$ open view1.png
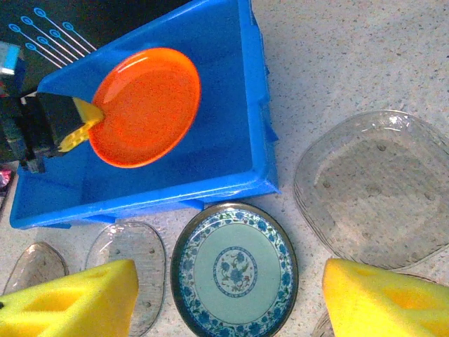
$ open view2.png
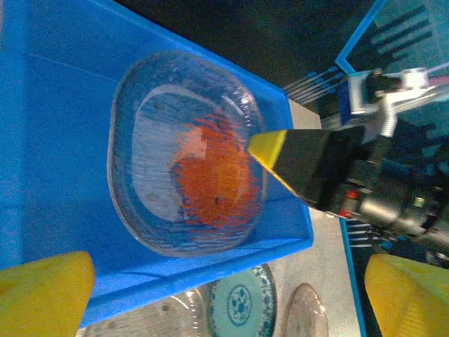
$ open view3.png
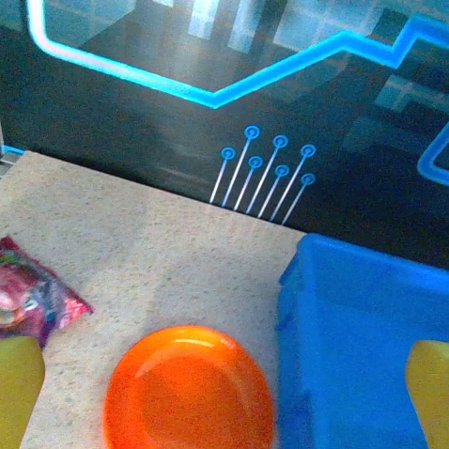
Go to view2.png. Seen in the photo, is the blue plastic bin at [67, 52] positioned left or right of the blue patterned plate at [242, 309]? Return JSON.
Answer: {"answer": "left"}
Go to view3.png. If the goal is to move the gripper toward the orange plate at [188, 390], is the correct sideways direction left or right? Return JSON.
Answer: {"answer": "left"}
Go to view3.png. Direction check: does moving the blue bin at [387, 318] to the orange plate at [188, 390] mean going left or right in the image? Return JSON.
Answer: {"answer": "left"}
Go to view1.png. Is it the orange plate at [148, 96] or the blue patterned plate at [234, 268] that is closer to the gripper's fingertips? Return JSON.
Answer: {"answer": "blue patterned plate"}
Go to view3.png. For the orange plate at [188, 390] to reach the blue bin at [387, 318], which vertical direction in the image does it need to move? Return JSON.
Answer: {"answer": "up"}
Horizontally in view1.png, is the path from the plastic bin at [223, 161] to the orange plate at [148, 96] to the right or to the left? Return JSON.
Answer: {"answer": "left"}
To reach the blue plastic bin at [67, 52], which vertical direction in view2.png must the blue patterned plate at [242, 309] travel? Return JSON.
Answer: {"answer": "up"}
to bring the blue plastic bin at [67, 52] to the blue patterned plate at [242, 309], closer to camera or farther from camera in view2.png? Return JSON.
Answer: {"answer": "farther"}
